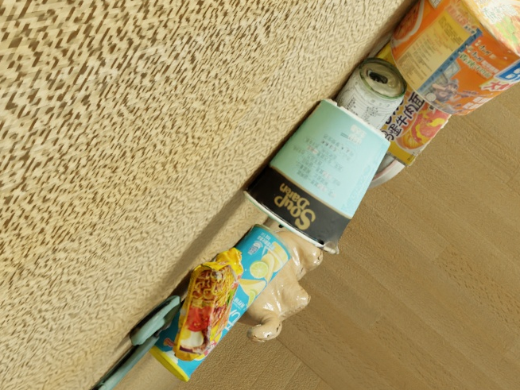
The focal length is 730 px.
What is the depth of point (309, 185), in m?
0.640
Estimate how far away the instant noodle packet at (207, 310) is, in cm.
83.9
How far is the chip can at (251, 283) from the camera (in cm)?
95.4
